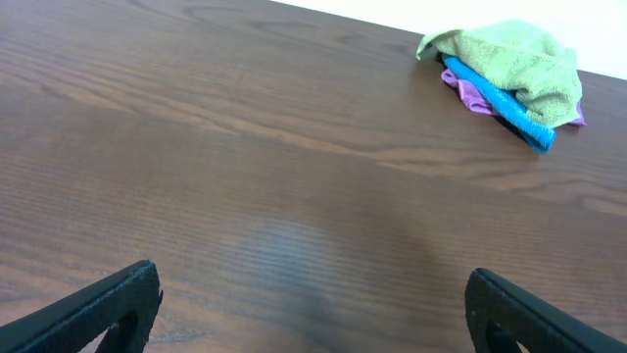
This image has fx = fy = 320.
> How much extra depth does the surface at 210,145 have over the surface at 94,201? Reply in plain English.
It's 5.7 centimeters deeper.
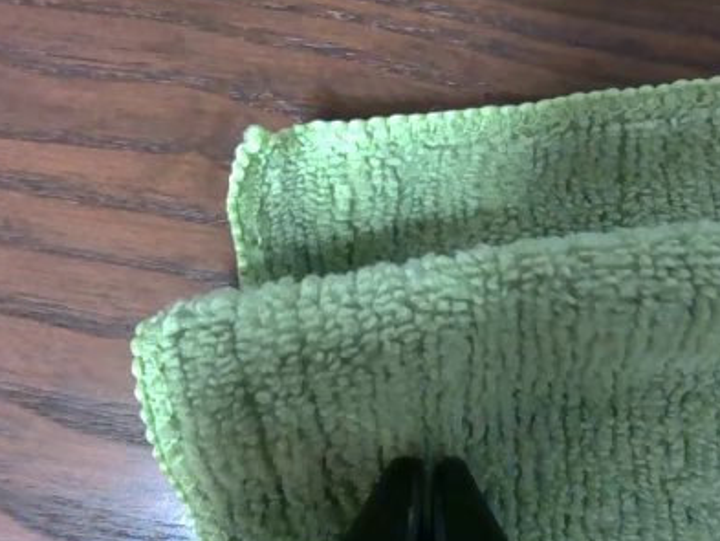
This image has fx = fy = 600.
> How much extra depth does the surface at 68,380 have over the surface at 488,529? Reply in plain English.
It's 3.9 centimeters deeper.
